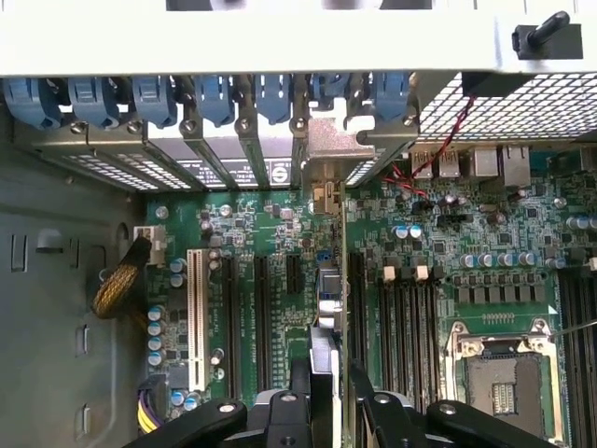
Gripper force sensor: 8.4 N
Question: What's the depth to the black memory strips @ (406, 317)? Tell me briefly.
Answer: Roughly 23.9 cm.

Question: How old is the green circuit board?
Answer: Can't tell from the photo.

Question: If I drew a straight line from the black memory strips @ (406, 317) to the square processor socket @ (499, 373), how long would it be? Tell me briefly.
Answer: 7.2 cm or so.

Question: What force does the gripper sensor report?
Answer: 8.4 N

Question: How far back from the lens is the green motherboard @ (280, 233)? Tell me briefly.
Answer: Approximately 24.3 cm.

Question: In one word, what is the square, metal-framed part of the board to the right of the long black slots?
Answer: Socket

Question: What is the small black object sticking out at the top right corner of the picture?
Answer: It looks like a black toggle switch with a short lever.

